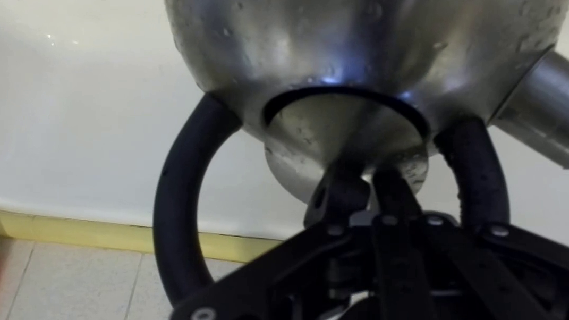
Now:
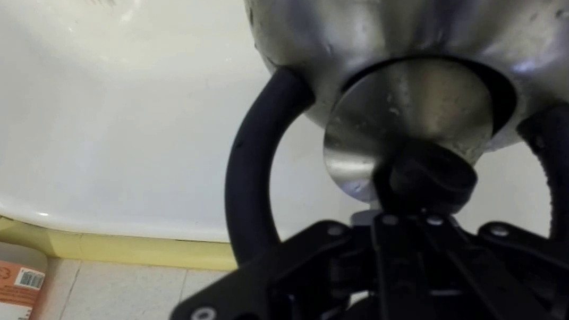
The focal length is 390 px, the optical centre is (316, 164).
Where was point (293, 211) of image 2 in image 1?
[245, 203]
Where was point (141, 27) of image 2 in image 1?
[89, 9]
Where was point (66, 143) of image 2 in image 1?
[12, 125]
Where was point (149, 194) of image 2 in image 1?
[101, 180]
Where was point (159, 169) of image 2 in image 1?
[112, 155]
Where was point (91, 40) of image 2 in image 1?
[35, 18]
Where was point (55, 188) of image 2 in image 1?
[3, 171]
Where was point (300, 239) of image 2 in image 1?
on the gripper
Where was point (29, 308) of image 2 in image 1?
out of view
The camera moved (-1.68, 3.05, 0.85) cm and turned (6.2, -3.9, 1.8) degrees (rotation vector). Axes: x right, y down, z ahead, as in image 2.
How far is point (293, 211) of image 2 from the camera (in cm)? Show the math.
Match in image 1: (245, 203)
Lens distortion: small
With the camera's turn undone = (245, 203) rotated by (-6.2, 3.9, -1.8) degrees = (273, 247)
Shift in y = 247 - 211 = 36 px
Pixels from centre = 247 - 164 = 83 px
Depth = (focal length * move down - pixels from centre * move ahead) / shift = (390 * 3.05 - 83 * 0.85) / 36 = (1189.5 - 70.55) / 36 = 1118.95 / 36 = 31.1 cm
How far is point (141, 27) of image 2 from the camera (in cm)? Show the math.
Match in image 1: (89, 9)
Lens distortion: small
With the camera's turn undone = (89, 9) rotated by (-6.2, 3.9, -1.8) degrees = (126, 67)
Shift in y = 67 - 27 = 40 px
Pixels from centre = 67 - 164 = -97 px
Depth = (focal length * move down - pixels from centre * move ahead) / shift = (390 * 3.05 - (-97) * 0.85) / 40 = (1189.5 - (-82.45)) / 40 = 1271.95 / 40 = 31.8 cm
